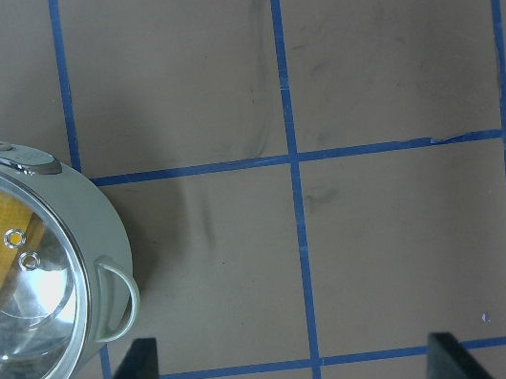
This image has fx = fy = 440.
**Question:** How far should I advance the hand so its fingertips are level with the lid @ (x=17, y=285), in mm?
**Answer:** 278

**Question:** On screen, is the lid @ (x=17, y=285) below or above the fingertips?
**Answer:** above

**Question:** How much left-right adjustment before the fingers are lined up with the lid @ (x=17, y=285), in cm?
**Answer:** 25.3 to the left

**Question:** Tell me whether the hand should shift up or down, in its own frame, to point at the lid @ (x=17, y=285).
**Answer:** down

